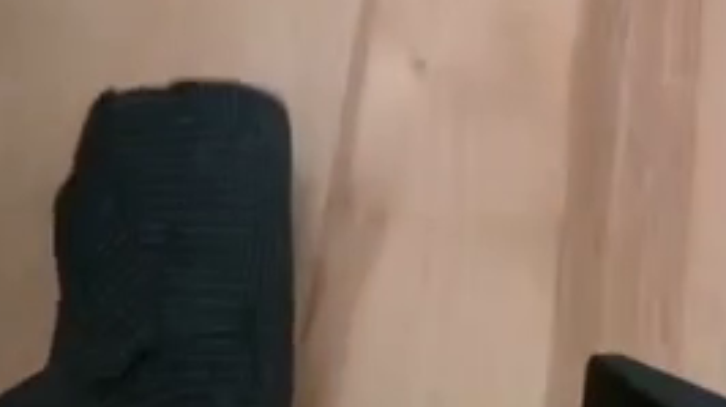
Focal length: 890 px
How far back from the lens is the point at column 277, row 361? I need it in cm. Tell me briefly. That's 14 centimeters.
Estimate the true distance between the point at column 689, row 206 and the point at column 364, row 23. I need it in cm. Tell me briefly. Just about 7 centimeters.
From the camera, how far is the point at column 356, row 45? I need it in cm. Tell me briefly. Approximately 18 centimeters.
